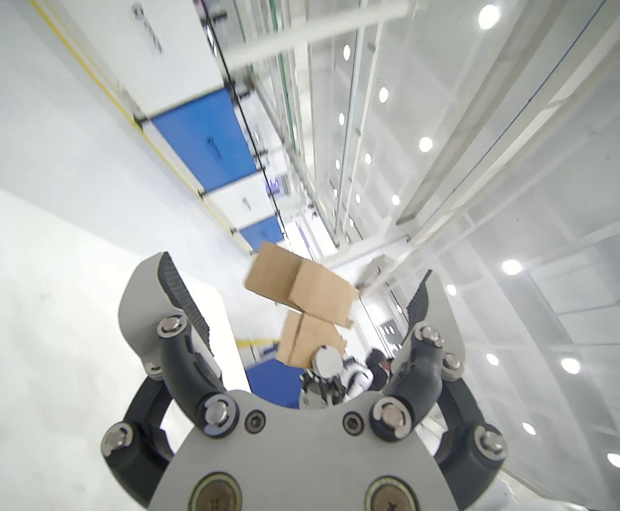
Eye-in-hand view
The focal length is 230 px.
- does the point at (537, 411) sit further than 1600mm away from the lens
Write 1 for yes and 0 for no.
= 1
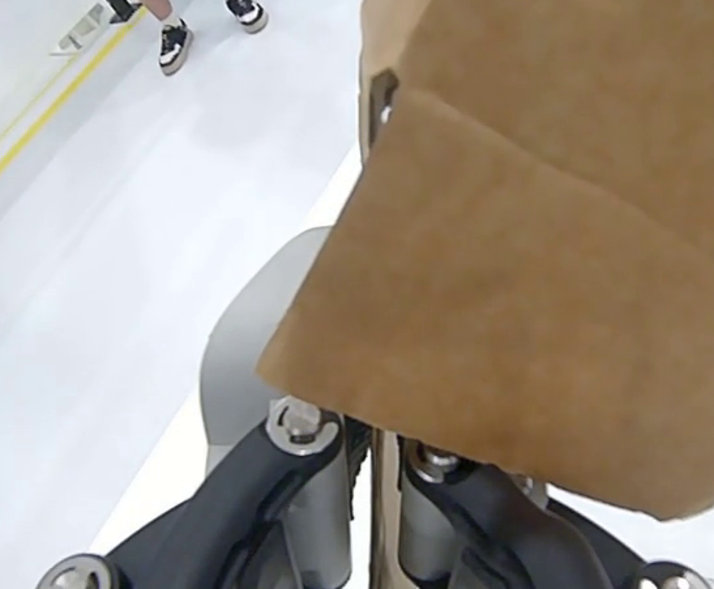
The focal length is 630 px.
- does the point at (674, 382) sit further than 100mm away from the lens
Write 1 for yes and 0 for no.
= 0
